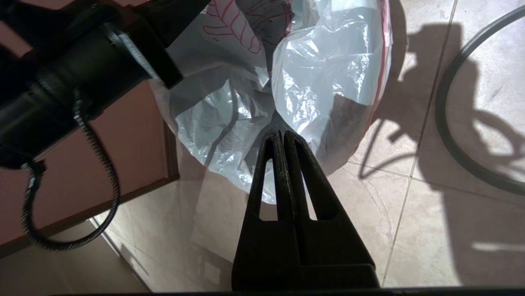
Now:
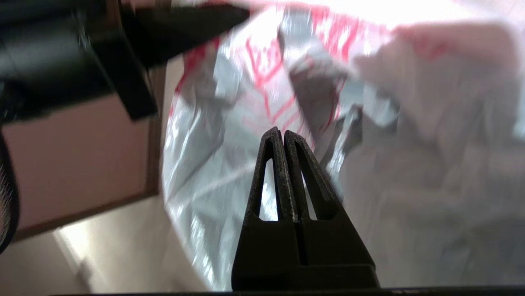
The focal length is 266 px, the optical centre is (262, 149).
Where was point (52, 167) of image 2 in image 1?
[92, 161]
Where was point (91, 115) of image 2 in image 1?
[115, 115]
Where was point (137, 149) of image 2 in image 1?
[157, 140]
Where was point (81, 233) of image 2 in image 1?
[117, 222]
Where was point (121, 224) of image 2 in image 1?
[151, 207]
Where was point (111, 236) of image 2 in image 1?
[144, 220]
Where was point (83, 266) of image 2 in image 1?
[124, 249]
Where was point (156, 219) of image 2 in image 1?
[180, 199]
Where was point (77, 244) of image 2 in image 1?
[115, 232]
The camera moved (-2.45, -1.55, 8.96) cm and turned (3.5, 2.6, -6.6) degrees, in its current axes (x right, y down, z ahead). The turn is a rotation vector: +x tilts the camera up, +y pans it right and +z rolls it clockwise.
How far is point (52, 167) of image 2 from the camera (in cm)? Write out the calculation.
Match in image 1: (92, 161)
Lens distortion: small
With the camera's turn undone = (92, 161) rotated by (-3.5, -2.6, 6.6) degrees = (73, 157)
Parallax in x = 73 - 52 = 21 px
Pixels from centre = 73 - 262 = -189 px
Depth = (focal length * move right - pixels from centre * move ahead) / parallax = (266 * (-2.45) - (-189) * 8.96) / 21 = (-651.7 - (-1693.44)) / 21 = 1041.74 / 21 = 49.6 cm
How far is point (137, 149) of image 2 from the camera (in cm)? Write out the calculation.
Match in image 1: (157, 140)
Lens distortion: small
With the camera's turn undone = (157, 140) rotated by (-3.5, -2.6, 6.6) degrees = (144, 143)
Parallax in x = 144 - 137 = 7 px, too small to triangulate
Depth by eye ~ 64.1 cm
